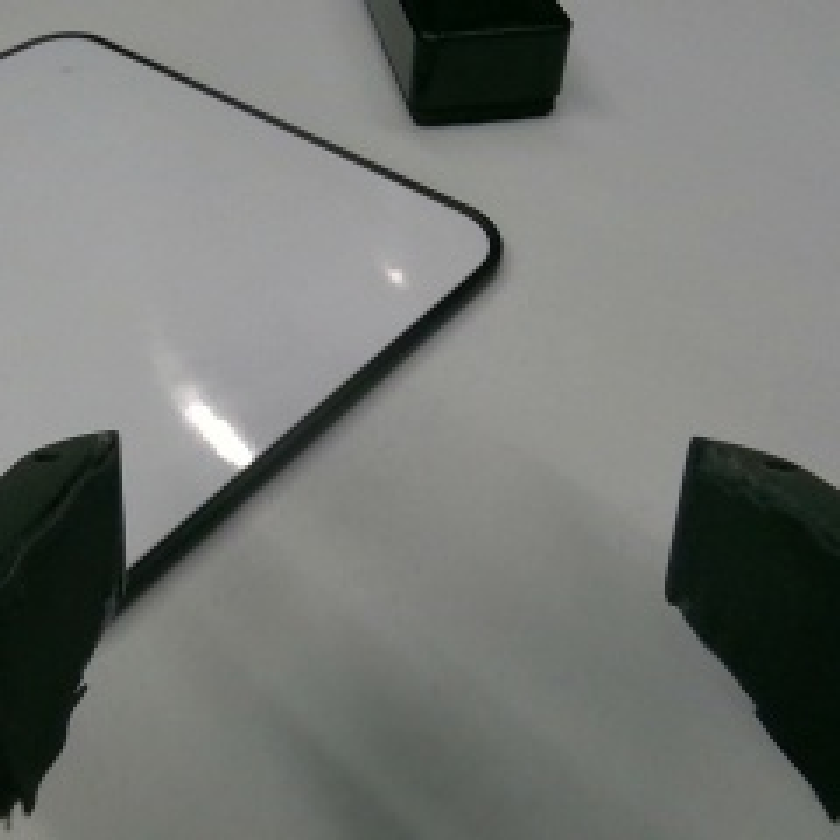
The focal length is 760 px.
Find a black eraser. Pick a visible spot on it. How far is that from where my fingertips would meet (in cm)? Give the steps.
Where the fingertips would meet: pixel (381, 464), depth ≈ 11.2 cm
Black eraser: pixel (477, 50), depth ≈ 22.6 cm
Forward = object depth - fingertip depth = 22.6 - 11.2 = 11.4 cm
Right of the fingertips ≈ 3.8 cm
Down from the fingertips ≈ -11.7 cm
Distance = sqrt(forward^2 + right^2 + down^2) = sqrt(11.4^2 + 3.8^2 + (-11.7)^2) = 16.8 cm
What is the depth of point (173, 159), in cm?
22.8
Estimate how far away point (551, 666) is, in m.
0.13
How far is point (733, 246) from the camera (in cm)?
19.9
